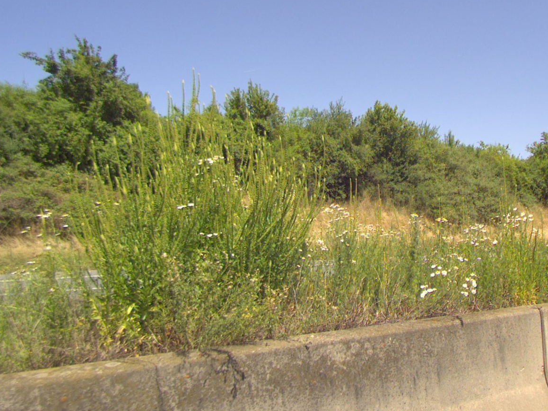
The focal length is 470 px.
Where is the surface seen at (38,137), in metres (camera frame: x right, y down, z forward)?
(-11.48, -3.23, 24.96)

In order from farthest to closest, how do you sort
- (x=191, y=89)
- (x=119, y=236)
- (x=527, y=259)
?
(x=527, y=259) > (x=191, y=89) > (x=119, y=236)

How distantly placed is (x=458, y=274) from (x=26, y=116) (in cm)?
2527

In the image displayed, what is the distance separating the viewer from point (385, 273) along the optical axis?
3468 mm

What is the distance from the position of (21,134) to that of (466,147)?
3247 cm

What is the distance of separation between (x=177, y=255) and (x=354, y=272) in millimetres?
1340

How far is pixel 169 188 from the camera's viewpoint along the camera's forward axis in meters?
2.72

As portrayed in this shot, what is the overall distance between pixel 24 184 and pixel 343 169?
17933 mm

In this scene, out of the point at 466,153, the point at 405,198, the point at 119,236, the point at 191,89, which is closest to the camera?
the point at 119,236

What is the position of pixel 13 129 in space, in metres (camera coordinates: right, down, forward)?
(-13.02, -3.68, 25.79)

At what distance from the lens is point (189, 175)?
3.11 m

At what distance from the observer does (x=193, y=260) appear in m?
2.90

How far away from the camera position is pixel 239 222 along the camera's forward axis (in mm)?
2678

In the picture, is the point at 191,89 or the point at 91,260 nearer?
the point at 91,260

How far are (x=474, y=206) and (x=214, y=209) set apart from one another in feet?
112

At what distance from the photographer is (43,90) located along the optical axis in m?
25.6

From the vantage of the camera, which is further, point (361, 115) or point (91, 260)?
point (361, 115)

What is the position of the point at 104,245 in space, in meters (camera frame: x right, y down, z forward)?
(-0.85, 0.20, 2.52)

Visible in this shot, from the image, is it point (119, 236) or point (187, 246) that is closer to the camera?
point (119, 236)

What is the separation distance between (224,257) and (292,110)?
2999cm

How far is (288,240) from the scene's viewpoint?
3.04 m

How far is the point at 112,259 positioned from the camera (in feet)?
8.05

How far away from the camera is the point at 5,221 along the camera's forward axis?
21.4m
